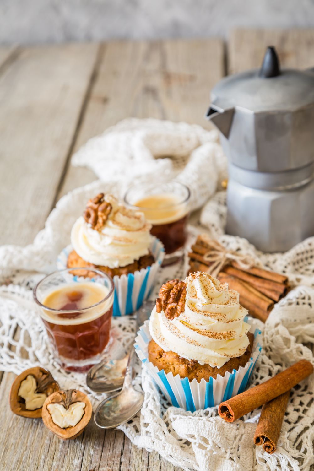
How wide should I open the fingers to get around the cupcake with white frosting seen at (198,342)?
approx. 72mm
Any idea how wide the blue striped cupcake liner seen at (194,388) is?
approx. 65mm
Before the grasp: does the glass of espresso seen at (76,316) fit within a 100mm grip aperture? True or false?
true
